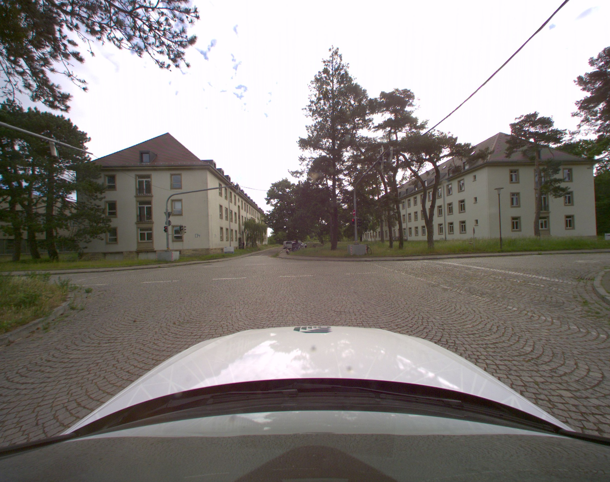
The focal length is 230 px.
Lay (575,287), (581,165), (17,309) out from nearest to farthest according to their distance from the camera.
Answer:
(17,309)
(575,287)
(581,165)

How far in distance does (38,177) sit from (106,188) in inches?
209

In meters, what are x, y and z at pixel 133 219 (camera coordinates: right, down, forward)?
(-23.22, -2.60, 30.16)

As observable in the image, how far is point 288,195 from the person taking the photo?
3913 cm

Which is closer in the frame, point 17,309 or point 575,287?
point 17,309

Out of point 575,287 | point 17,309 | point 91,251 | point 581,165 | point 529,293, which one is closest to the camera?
point 17,309

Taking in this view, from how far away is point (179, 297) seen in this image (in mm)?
6817

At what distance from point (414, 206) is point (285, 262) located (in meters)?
46.0

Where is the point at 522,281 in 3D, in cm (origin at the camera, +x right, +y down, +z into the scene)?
(737, 141, 790)

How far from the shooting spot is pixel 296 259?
21370 mm

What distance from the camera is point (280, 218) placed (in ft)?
132

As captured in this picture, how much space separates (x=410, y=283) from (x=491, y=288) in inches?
87.7

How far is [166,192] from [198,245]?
8.13 m

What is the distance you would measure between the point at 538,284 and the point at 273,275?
31.2ft

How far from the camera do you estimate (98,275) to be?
43.8 feet

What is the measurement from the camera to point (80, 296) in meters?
7.40

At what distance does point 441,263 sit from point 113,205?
138 feet

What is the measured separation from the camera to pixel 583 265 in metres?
10.8

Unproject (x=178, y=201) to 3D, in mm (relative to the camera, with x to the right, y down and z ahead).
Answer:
(-17599, -5054, 30666)

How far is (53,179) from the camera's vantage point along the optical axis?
25759mm

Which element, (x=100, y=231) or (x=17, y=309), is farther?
(x=100, y=231)

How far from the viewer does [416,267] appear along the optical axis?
11997 mm
